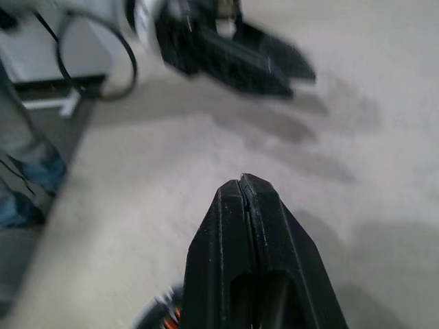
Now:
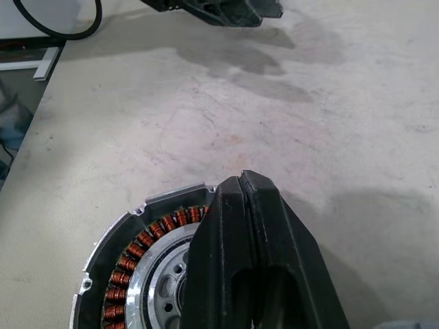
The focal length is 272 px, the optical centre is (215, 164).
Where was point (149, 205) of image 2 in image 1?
[174, 290]
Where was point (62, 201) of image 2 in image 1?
[89, 272]
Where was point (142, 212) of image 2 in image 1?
[167, 297]
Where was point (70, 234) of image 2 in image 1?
[95, 310]
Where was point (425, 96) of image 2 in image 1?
out of view
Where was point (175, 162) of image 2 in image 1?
hidden
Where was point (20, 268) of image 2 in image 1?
out of view
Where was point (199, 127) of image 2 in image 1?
hidden
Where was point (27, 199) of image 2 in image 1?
[55, 269]
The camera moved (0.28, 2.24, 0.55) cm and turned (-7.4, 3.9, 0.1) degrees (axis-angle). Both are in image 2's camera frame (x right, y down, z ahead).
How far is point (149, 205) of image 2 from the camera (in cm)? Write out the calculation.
Same point in image 1: (174, 290)
Lens distortion: small
With the camera's turn undone = (174, 290) rotated by (7.4, -3.9, -0.1) degrees = (158, 251)
Parallax in y = 251 − 205 = 46 px
Pixels from centre = 251 − 164 = 87 px
Depth = (focal length × move down − pixels from centre × move ahead) ÷ parallax = (272 × 2.24 − 87 × 0.55) ÷ 46 = (609.28 − 47.85) ÷ 46 = 561.43 ÷ 46 = 12.2 cm
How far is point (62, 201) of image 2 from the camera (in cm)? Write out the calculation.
Same point in image 1: (89, 272)
Lens distortion: small
With the camera's turn undone = (89, 272) rotated by (7.4, -3.9, -0.1) degrees = (72, 236)
Parallax in y = 236 − 201 = 35 px
Pixels from centre = 236 − 164 = 72 px
Depth = (focal length × move down − pixels from centre × move ahead) ÷ parallax = (272 × 2.24 − 72 × 0.55) ÷ 35 = (609.28 − 39.6) ÷ 35 = 569.68 ÷ 35 = 16.3 cm
